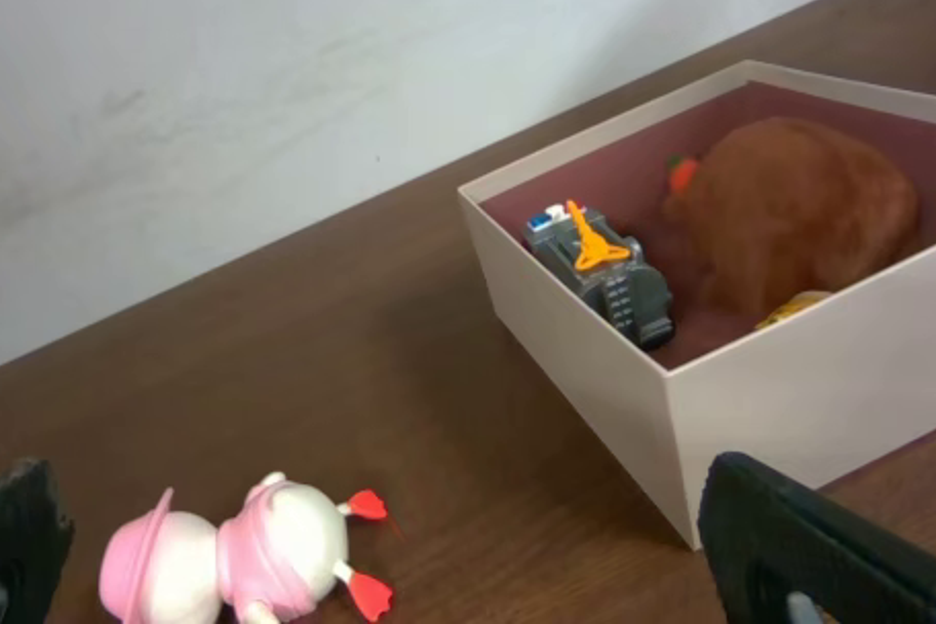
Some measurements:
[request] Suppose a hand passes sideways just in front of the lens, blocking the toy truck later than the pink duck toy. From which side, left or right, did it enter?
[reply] left
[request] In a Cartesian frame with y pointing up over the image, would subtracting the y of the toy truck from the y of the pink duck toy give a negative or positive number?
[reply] negative
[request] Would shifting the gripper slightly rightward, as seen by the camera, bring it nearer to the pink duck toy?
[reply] no
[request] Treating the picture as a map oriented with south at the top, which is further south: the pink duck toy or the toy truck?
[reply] the toy truck
